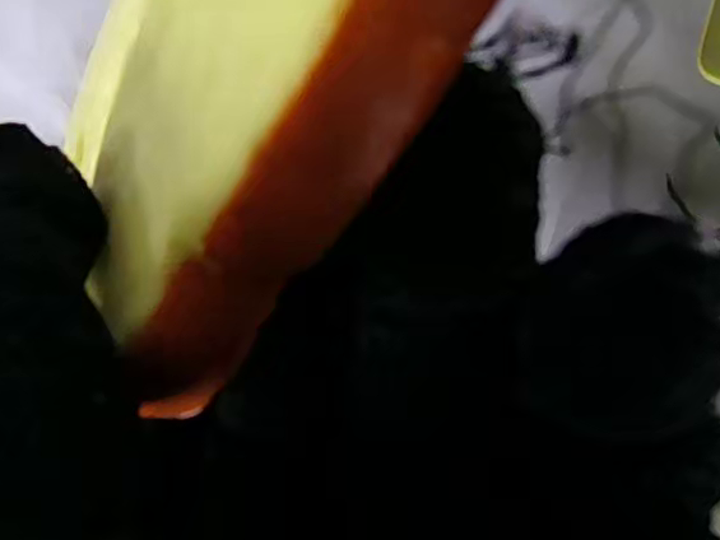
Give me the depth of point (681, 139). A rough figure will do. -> Approx. 776 mm
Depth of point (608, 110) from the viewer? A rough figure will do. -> Approx. 771 mm
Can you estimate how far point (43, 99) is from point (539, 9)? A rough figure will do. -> Approx. 545 mm
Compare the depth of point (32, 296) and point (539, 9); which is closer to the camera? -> Point (32, 296)
